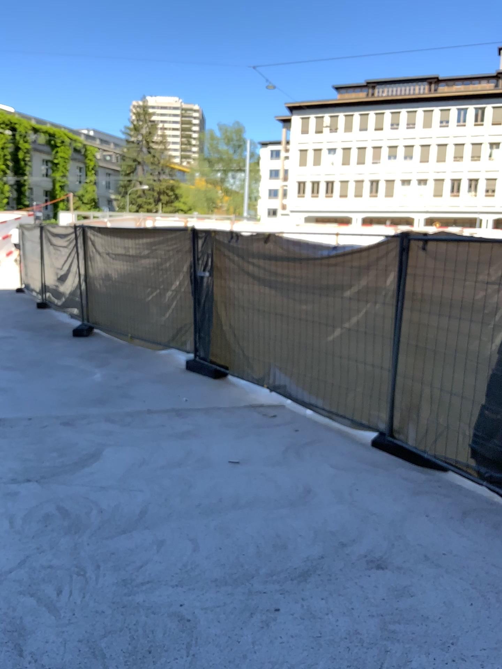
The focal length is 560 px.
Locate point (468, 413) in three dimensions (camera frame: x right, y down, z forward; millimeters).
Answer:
(1705, 635, 4449)

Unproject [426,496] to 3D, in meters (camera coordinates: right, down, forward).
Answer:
(1.20, 1.13, 3.89)

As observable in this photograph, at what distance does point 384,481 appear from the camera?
4.16m

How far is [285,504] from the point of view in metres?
3.66

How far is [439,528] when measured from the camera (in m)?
3.41

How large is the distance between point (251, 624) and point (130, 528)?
1093 mm

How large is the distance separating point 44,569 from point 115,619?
1.88 feet

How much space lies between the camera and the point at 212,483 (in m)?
3.97

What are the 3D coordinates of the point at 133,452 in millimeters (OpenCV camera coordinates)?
(-964, 971, 4574)

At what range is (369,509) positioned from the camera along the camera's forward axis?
11.9ft

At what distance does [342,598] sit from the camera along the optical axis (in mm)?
2629

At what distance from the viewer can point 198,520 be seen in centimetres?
338

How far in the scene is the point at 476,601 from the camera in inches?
105

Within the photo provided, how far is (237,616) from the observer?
2.46 m

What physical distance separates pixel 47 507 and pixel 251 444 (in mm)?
1903
